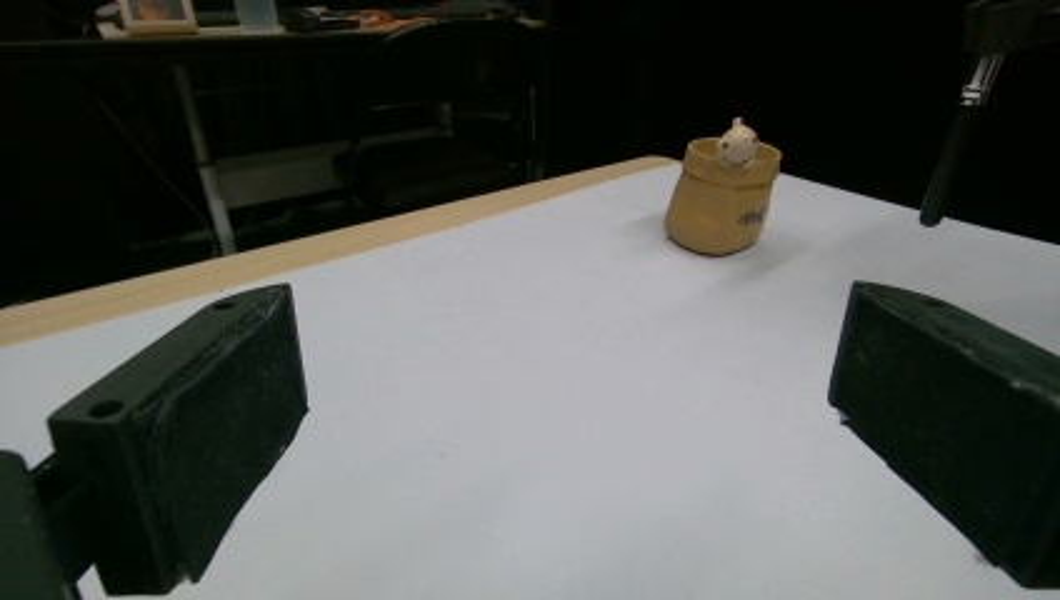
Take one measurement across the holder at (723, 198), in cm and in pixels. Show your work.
Physical span ≈ 7.1 cm
Edge pixels: (679, 184), (766, 207)
Span in pixels = √((766 - 679)² + (207 - 184)²) = 90 px
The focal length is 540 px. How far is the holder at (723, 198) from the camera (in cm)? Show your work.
Depth = focal length × physical span / span in pixels = 540 × 7.1 / 90 = 42.6 cm
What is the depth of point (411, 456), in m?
0.253
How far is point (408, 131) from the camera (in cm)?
179.7
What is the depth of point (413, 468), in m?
0.248
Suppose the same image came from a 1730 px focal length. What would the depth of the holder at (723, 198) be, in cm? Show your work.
Depth = focal length × physical span / span in pixels = 1730 × 7.1 / 90 = 136.5 cm
